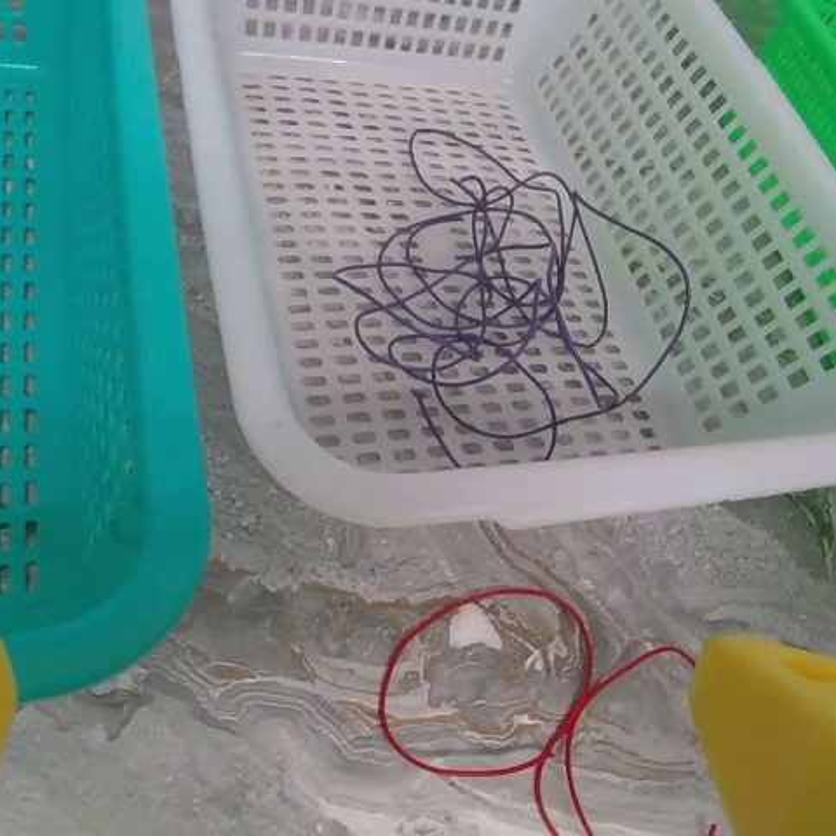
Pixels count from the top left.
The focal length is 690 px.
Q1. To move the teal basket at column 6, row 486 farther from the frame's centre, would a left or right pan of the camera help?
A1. right

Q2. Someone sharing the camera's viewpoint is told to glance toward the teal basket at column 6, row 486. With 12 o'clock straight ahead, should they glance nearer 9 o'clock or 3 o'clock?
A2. 9 o'clock

